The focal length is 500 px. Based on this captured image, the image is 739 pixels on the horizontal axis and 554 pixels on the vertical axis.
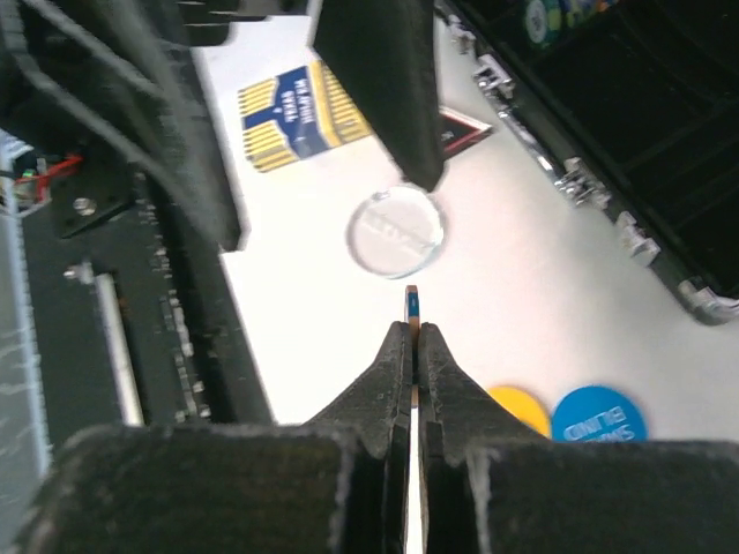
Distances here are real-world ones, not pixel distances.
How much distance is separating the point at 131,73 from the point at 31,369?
0.354 metres

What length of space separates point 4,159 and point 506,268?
464mm

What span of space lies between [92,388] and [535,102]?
359mm

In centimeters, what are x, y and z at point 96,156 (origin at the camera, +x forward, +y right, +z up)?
(44.2, -22.8, 10.1)

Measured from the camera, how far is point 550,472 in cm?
3.1

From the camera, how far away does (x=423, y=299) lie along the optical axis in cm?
31.7

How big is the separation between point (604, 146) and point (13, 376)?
17.89 inches

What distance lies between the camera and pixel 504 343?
29.1 cm

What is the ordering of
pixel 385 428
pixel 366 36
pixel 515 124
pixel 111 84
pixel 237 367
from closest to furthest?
1. pixel 385 428
2. pixel 111 84
3. pixel 366 36
4. pixel 515 124
5. pixel 237 367

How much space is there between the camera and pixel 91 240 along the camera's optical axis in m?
0.421

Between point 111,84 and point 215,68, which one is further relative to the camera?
point 215,68

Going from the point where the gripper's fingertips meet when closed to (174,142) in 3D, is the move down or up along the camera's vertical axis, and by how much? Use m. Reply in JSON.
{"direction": "up", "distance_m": 0.048}

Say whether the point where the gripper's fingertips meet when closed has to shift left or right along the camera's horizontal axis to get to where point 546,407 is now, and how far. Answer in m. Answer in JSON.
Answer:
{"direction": "right", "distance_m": 0.086}

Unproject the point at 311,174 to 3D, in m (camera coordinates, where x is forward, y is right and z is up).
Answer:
(0.375, -0.042, 0.076)

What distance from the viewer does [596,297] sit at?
28.1 cm

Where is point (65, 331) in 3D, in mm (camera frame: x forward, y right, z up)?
(399, -228, -41)

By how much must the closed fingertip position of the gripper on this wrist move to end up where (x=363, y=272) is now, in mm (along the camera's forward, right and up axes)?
(187, -18, 20)

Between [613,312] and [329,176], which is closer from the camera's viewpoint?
[613,312]

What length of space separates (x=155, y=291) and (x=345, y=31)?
0.919 feet

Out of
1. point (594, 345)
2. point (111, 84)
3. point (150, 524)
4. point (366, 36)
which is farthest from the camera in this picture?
point (594, 345)

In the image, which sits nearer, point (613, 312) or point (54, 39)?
point (54, 39)

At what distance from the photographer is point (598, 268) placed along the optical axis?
0.286 metres

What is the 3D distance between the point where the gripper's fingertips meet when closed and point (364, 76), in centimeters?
8.7

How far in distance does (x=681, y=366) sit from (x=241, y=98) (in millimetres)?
354

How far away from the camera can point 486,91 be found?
12.27 inches

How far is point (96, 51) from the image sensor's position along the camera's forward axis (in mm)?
131

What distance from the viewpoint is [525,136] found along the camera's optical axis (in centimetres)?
31.6
